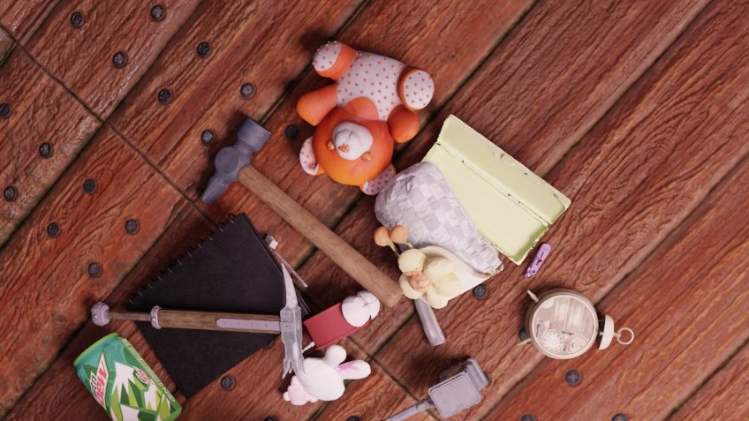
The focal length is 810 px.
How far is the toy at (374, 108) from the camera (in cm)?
104.0
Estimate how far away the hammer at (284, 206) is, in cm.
105.5
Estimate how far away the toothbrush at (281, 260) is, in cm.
103.6
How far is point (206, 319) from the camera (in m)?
1.070
